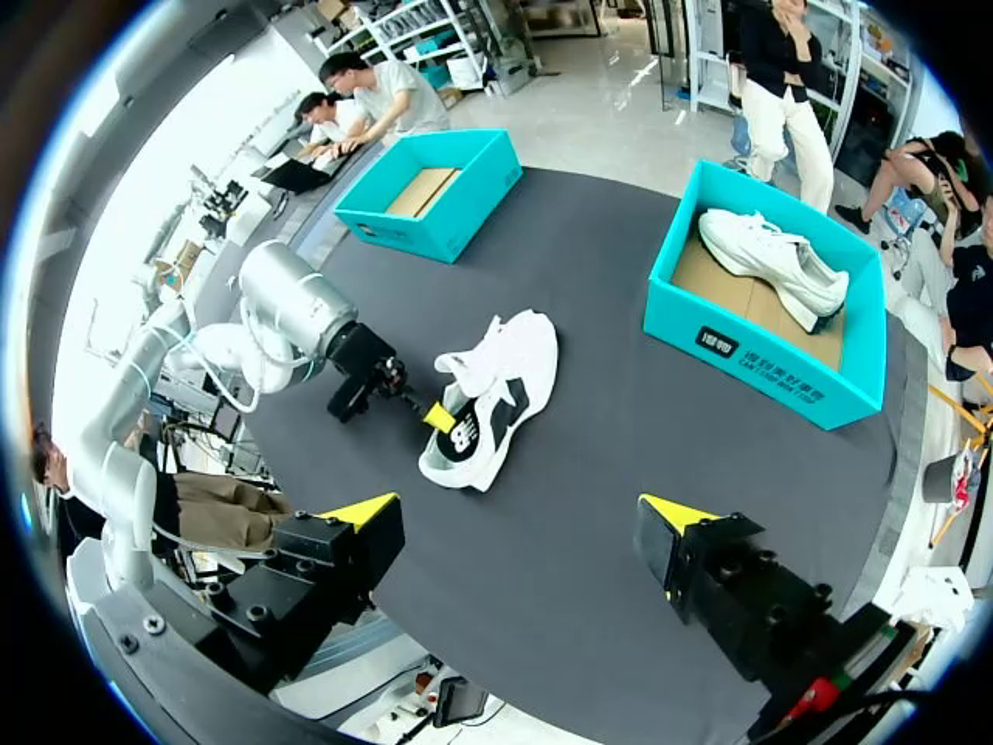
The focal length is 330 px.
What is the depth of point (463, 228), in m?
0.603
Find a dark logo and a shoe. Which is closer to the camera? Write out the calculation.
Dark logo: pixel (711, 340), depth ≈ 37.8 cm
Shoe: pixel (505, 379), depth ≈ 44.8 cm
Depths: 37.8 < 44.8
Closer: dark logo
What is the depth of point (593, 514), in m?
0.423
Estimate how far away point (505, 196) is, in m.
0.657
